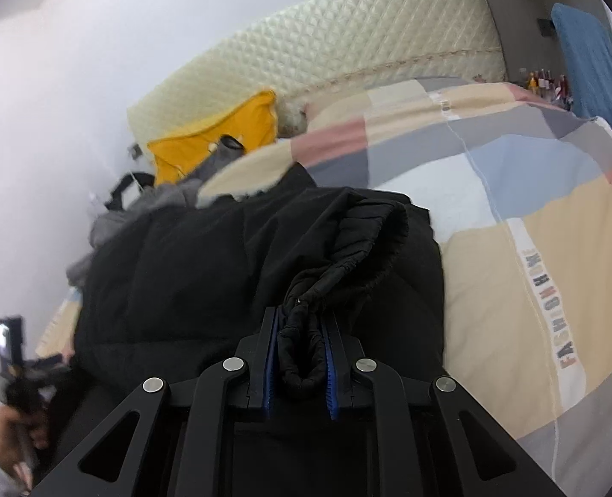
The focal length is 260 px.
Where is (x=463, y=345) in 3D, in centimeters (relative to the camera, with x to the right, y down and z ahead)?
(13.3, 8.2, 18.3)

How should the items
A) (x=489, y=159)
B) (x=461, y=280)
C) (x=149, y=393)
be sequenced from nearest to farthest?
(x=149, y=393) → (x=461, y=280) → (x=489, y=159)

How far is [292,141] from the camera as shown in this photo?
60.5 centimetres

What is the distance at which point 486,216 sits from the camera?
0.27 metres

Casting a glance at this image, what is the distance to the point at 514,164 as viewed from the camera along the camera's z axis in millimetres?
293

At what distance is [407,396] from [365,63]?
3.335 feet

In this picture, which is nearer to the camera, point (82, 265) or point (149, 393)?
point (149, 393)

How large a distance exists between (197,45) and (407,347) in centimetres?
129.3

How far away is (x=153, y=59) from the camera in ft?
2.86

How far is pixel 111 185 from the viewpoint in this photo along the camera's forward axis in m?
1.35

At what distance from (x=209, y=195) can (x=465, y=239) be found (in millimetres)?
583

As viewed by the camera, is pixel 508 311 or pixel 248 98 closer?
pixel 508 311

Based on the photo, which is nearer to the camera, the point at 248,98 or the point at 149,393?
the point at 149,393

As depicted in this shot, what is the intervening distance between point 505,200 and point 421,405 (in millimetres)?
333

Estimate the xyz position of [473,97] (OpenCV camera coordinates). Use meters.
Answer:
(0.422, -0.371, 0.476)

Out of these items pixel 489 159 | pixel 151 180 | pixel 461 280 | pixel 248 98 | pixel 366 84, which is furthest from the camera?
pixel 151 180

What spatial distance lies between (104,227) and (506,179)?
3.299 feet

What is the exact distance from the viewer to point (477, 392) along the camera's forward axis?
146mm

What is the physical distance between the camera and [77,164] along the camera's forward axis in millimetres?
1101

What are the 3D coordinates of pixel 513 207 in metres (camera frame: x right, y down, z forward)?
(0.271, -0.052, 0.261)

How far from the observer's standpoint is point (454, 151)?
1.222 feet

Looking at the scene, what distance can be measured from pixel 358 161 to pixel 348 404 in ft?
1.61

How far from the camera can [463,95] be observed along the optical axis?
494 mm
